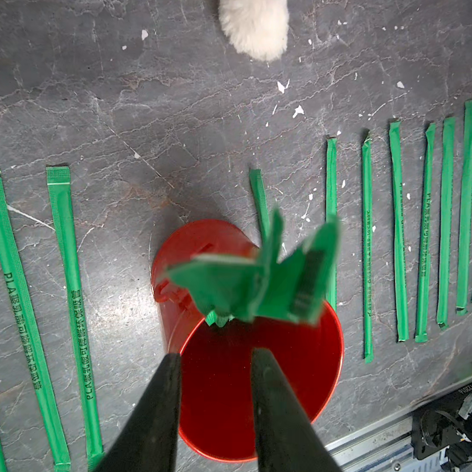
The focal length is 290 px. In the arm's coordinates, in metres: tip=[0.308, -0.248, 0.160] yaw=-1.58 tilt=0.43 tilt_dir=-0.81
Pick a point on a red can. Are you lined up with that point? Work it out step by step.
Red can: at (308, 348)
Where the gripper would land: (191, 315)
Offset right in the image ≈ 0.075 m
Offset up in the image ≈ -0.043 m
Image right, in the arm's axes = (cos(yaw), sin(yaw)) = (cos(-1.58), sin(-1.58)) = (-0.009, -1.000)
Image up, in the arm's axes = (-sin(yaw), cos(yaw)) = (1.000, -0.009)
Move = offset right · image right + offset up · image up = 0.075 · (-0.009, -1.000) + (-0.043) · (1.000, -0.009) = (-0.044, -0.075) m
Target = tip + move = (0.308, -0.248) + (-0.044, -0.075) = (0.264, -0.323) m
Length of the move = √((-0.044)² + (-0.075)²) = 0.087 m
Lined up (within 0.02 m)? 0.087 ≥ 0.02, so no
